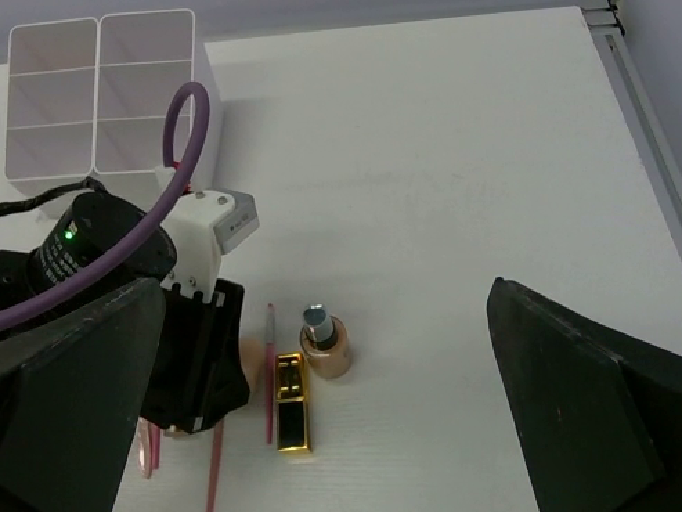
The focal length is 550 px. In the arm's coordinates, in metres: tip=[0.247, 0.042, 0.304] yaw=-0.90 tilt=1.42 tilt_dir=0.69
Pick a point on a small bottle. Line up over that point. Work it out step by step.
Small bottle: pixel (324, 334)
Going straight down, the gripper lands at: (375, 460)
Offset right in the picture ≈ -0.029 m
Offset up in the picture ≈ 0.073 m
Picture right, in the arm's axes = (cos(yaw), sin(yaw)) = (cos(-0.90), sin(-0.90)) = (0.622, -0.783)
Picture up, in the arm's axes = (-sin(yaw), cos(yaw)) = (0.783, 0.622)
Move = offset right × picture right + offset up × picture up = -0.029 × (0.622, -0.783) + 0.073 × (0.783, 0.622) = (0.039, 0.068) m
Target = tip + move = (0.247, 0.042) + (0.039, 0.068) = (0.286, 0.110) m
Distance to move = √(0.039² + 0.068²) = 0.078 m
Already lined up (within 0.02 m)? 0.078 ≥ 0.02, so no
